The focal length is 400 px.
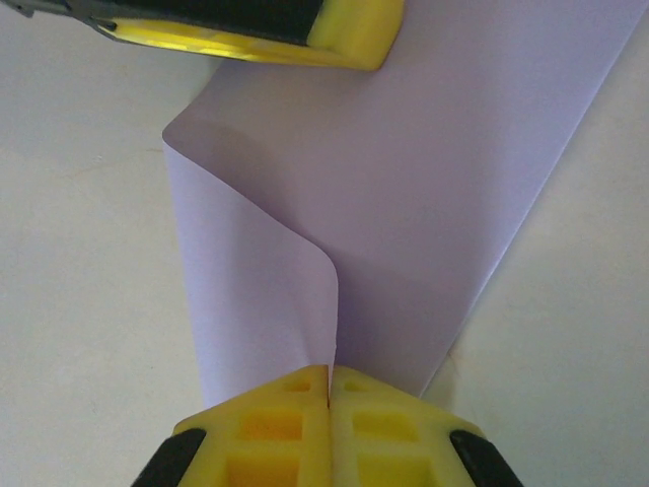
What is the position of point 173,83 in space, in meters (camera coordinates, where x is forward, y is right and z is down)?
(0.134, -0.050, -0.054)

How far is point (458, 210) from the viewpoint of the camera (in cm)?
9.0

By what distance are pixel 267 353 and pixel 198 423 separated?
0.04 m

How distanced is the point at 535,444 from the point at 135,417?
0.364 ft

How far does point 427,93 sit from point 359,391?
70 mm

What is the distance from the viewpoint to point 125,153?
0.14 metres

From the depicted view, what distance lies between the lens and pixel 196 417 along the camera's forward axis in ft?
0.22

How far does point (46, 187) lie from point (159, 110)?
6.3cm

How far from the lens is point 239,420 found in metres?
0.07

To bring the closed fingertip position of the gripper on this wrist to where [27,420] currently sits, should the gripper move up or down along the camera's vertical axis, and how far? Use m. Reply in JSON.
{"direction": "down", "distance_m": 0.031}

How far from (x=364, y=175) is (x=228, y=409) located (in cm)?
6.2

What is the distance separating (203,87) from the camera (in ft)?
0.42

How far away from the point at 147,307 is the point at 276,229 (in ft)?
0.17

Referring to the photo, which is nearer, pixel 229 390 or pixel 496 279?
pixel 496 279

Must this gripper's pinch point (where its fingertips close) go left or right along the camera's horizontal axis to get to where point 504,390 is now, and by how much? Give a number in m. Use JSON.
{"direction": "right", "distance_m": 0.036}

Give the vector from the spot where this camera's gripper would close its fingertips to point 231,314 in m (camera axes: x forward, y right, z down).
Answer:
(0.019, -0.027, -0.014)

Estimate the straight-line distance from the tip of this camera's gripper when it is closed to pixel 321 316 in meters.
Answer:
0.02

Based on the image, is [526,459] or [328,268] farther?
[328,268]

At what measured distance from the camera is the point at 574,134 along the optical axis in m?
0.08

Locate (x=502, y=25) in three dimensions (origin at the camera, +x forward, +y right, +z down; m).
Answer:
(0.091, 0.041, -0.050)

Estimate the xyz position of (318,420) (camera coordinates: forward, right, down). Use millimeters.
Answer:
(67, -1, 30)

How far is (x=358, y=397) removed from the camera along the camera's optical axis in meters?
0.07

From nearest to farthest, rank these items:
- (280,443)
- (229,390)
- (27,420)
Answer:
1. (280,443)
2. (229,390)
3. (27,420)

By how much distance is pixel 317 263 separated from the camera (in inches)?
4.06

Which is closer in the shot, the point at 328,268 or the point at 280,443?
the point at 280,443

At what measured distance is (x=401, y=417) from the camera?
2.77 inches

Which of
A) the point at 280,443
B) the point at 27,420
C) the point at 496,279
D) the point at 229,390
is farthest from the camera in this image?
the point at 27,420
